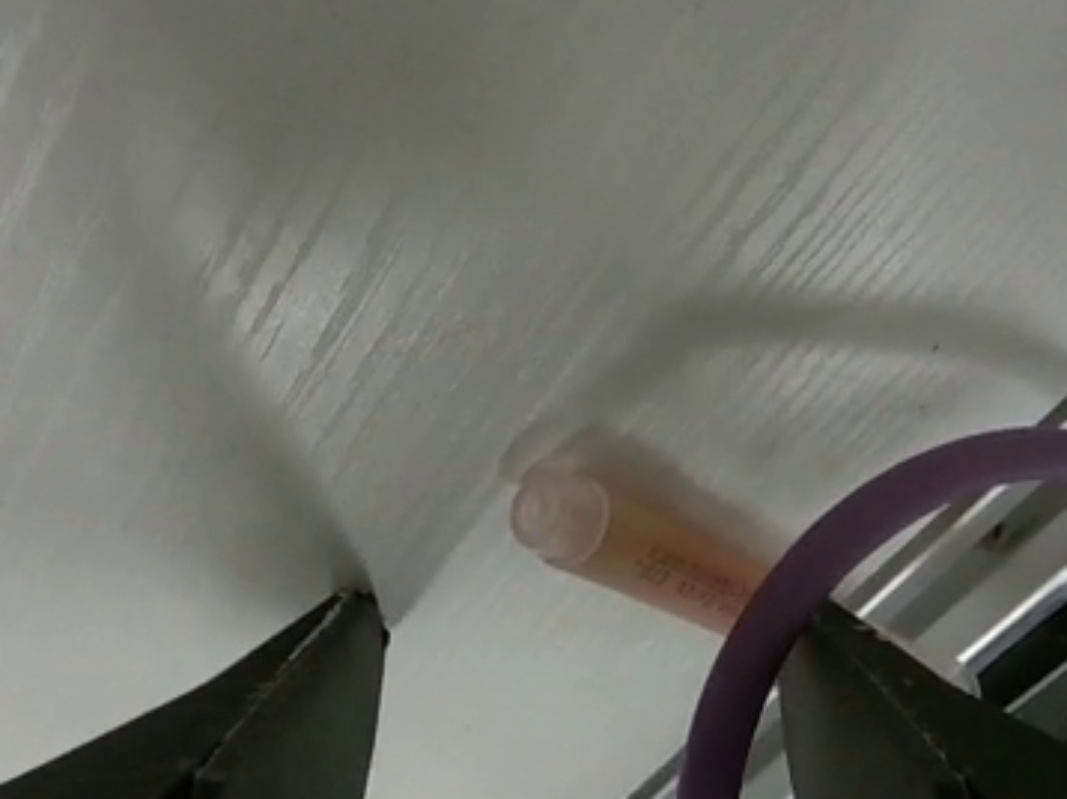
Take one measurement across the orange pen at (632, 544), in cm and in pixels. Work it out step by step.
Actual size ≈ 1.2 cm
Opposite edges: (611, 589), (652, 506)
Apparent size = √((652 − 611)² + (589 − 506)²) = 93 px
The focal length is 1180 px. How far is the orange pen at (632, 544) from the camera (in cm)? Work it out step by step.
Depth = focal length × actual size / apparent size = 1180 × 1.2 / 93 = 15.2 cm
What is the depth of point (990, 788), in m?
0.081
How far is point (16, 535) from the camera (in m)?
0.118
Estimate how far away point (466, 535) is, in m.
0.141
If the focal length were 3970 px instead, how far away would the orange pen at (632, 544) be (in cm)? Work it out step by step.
Depth = focal length × actual size / apparent size = 3970 × 1.2 / 93 = 51.2 cm
